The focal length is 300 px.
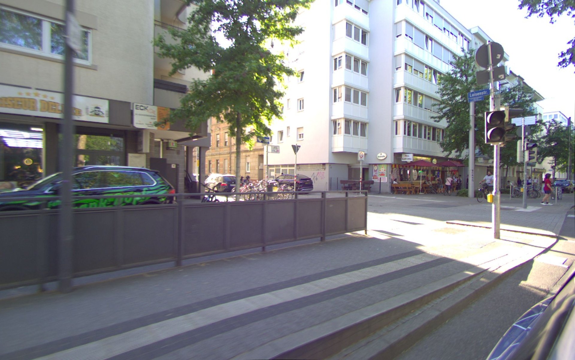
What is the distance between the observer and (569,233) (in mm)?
8131

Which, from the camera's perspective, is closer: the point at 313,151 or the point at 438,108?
the point at 313,151

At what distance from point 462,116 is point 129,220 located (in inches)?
1023

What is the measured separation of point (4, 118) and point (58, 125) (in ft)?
4.47

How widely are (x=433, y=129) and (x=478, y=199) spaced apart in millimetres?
11175

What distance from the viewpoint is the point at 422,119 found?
2652cm

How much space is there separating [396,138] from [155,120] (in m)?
20.5

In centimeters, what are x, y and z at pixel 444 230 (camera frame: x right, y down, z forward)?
(430, 140, 795)

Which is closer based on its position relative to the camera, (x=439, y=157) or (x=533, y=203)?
(x=533, y=203)

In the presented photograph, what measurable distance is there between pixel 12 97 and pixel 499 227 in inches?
553

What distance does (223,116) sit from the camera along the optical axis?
11202mm

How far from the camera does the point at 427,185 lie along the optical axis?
87.2 ft

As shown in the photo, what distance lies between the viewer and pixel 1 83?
8.02 meters

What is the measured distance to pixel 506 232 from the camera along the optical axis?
788 cm

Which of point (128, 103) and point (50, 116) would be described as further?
point (128, 103)

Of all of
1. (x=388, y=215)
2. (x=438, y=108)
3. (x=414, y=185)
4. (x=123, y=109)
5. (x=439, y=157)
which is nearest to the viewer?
(x=123, y=109)

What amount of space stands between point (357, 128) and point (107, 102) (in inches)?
820

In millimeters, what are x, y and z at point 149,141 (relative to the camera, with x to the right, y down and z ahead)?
(-5474, -1392, 12121)

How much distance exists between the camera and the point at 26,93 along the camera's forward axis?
8250mm

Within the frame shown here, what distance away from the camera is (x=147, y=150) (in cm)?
1206

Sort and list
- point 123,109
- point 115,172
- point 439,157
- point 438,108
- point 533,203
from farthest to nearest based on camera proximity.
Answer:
point 439,157 → point 438,108 → point 533,203 → point 123,109 → point 115,172

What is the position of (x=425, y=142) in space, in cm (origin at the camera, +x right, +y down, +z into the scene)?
(1303, -299, 2735)

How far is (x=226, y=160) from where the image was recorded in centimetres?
4032
